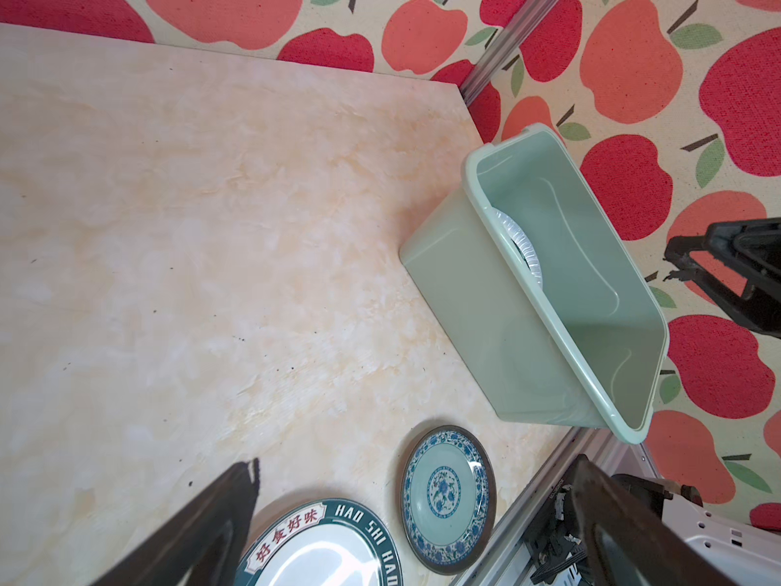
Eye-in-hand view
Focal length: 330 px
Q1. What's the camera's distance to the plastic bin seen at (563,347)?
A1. 34.9 cm from the camera.

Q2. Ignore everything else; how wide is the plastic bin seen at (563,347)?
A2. About 29.6 cm, judging by the image.

